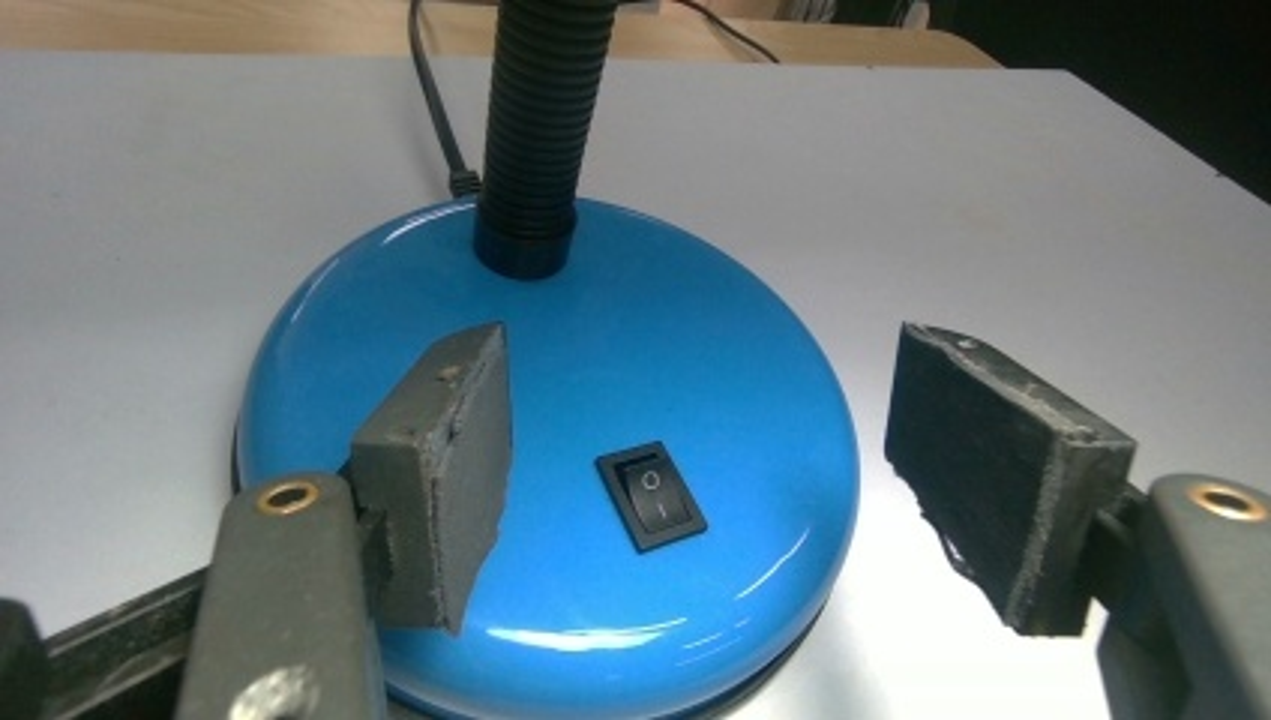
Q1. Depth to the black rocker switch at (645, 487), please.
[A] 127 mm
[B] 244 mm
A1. [A]

